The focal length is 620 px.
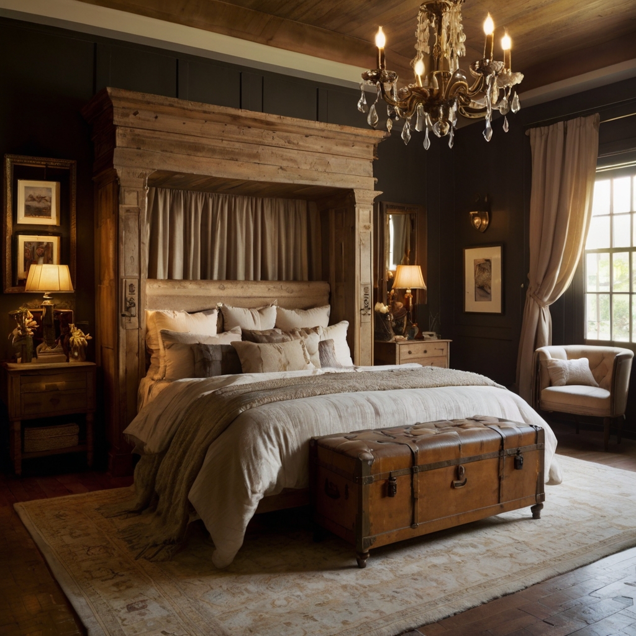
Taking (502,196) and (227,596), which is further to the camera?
(502,196)

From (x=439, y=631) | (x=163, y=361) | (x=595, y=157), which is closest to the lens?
(x=439, y=631)

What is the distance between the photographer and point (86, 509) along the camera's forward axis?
372 cm

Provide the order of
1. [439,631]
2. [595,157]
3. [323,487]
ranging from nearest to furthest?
[439,631] → [323,487] → [595,157]

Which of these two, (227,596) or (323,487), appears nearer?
(227,596)

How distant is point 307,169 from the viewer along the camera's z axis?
527 centimetres

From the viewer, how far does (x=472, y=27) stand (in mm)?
5090

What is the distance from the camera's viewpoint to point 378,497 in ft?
9.52

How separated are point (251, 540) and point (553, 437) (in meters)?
2.08

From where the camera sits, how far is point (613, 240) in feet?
19.0

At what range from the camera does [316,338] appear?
15.8ft

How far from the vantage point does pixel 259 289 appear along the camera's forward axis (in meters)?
5.55

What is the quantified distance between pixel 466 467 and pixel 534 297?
3.36 metres

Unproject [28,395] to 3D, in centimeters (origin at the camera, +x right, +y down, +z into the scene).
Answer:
(-203, 55, 434)

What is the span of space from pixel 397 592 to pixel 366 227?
3599mm

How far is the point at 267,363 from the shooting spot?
14.3ft

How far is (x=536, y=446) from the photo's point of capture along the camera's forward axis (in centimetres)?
353

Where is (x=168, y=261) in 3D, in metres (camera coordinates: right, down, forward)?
(-1.29, -0.49, 5.33)

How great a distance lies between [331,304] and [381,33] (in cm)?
299

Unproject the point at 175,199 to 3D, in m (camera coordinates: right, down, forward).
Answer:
(-1.23, -1.02, 5.33)

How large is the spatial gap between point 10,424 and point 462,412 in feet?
10.4

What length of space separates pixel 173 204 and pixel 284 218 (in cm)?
108

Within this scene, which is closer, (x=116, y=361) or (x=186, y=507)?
(x=186, y=507)
